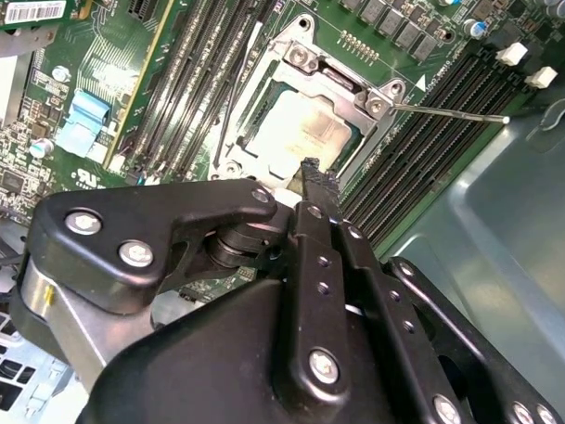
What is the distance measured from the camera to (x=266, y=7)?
0.550ft

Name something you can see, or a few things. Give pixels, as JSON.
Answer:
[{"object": "thin wire locking lever", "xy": [451, 114]}]

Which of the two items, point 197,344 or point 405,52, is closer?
point 197,344

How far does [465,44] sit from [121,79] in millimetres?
171

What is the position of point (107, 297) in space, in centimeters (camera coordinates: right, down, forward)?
(-3.2, 1.6, 6.7)

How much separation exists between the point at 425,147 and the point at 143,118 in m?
0.15

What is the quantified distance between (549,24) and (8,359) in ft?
1.16

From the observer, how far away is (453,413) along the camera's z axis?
0.213 feet

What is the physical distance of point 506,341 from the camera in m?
0.14

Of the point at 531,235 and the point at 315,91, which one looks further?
the point at 315,91

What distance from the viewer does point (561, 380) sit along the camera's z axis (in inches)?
4.73

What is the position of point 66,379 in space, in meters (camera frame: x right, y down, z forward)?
(-0.116, 0.090, 0.195)

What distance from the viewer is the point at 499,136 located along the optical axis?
199mm

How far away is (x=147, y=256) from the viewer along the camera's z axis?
0.233 ft

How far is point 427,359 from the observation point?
0.249ft

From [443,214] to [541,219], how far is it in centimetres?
5.7

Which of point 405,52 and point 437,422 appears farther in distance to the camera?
point 405,52

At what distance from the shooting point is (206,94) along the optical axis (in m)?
0.19
